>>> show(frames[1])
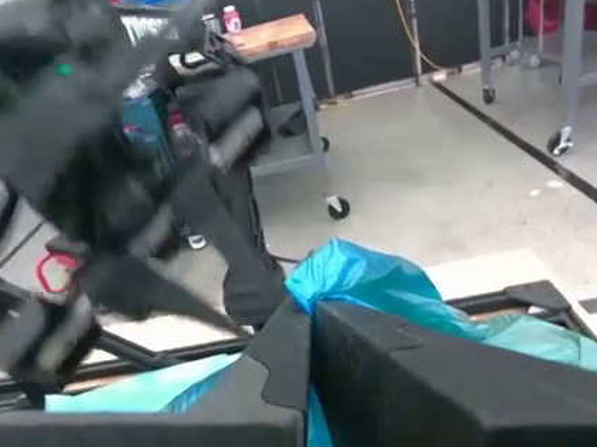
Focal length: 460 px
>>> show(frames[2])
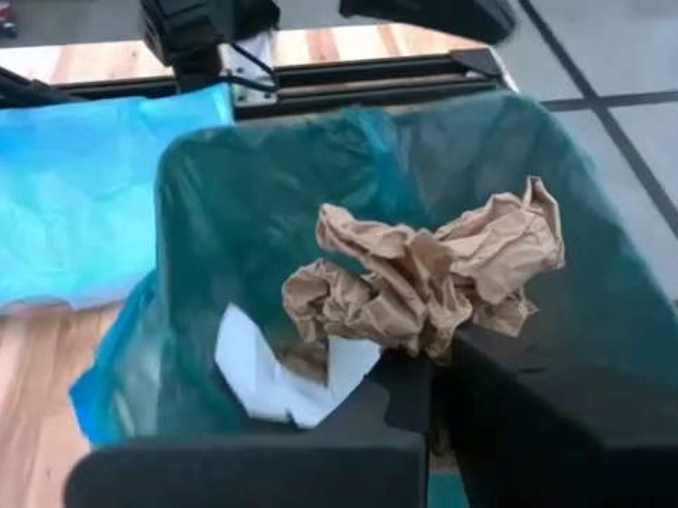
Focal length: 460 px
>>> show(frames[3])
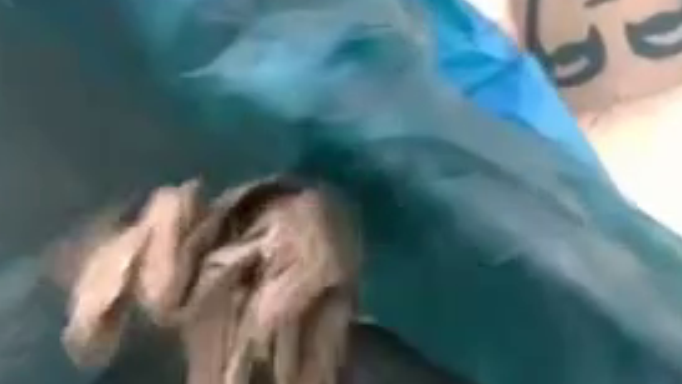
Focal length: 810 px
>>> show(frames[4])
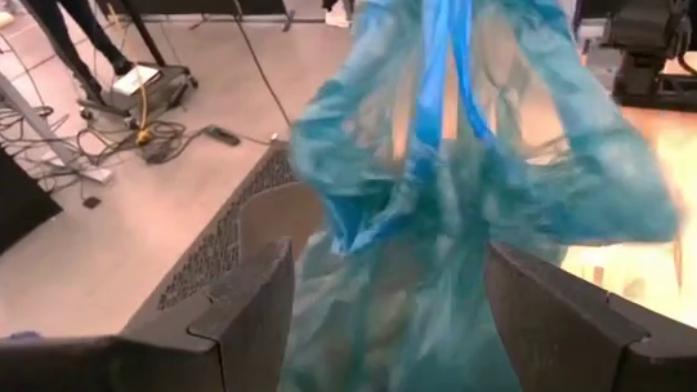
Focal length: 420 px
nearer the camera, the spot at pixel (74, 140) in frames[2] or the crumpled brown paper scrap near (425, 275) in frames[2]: crumpled brown paper scrap near (425, 275) in frames[2]
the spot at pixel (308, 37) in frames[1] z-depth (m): 2.2
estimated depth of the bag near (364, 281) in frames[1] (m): 0.1
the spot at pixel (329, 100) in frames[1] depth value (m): 4.6
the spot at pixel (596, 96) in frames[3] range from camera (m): 0.3
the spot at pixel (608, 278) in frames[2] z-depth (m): 0.2
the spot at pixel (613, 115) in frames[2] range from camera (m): 1.7
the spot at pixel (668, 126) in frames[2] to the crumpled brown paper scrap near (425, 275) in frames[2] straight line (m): 2.1
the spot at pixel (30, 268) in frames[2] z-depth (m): 0.4
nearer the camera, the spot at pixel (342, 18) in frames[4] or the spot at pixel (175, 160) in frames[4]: spot at pixel (175, 160) in frames[4]
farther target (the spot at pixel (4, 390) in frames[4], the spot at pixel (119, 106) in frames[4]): spot at pixel (119, 106) in frames[4]
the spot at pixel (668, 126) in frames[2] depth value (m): 1.7
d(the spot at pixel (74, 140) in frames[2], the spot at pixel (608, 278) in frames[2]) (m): 0.5
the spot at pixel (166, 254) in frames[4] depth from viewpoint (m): 1.8
